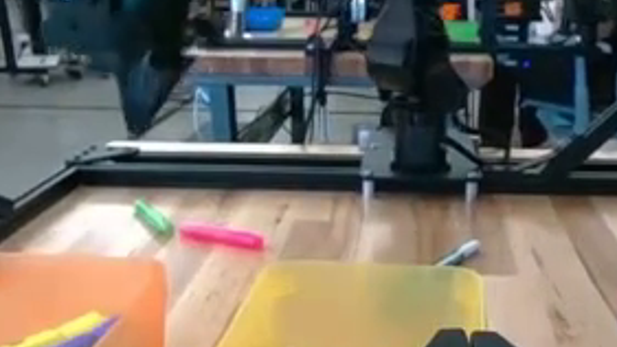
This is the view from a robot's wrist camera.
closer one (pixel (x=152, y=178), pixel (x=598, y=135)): Pixel (x=598, y=135)
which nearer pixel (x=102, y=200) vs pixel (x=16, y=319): Pixel (x=16, y=319)
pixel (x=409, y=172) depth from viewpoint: 0.750 m
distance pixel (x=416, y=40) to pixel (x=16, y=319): 0.422 m
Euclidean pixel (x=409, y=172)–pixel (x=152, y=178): 0.282 m
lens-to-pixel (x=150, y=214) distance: 0.702 m
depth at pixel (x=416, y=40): 0.686 m
